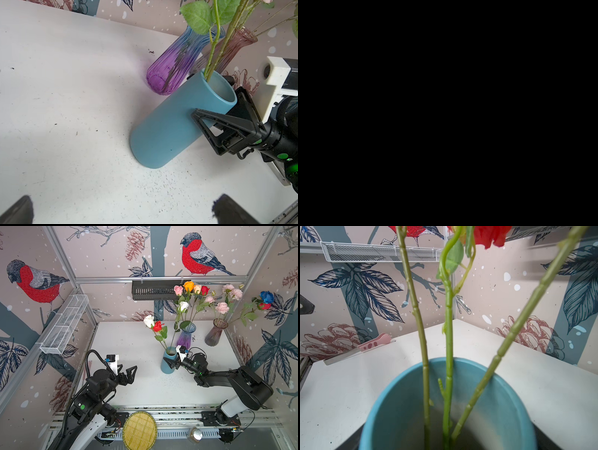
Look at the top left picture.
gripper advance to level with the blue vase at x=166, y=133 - 21 centimeters
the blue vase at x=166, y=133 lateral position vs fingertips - Right by 8 centimeters
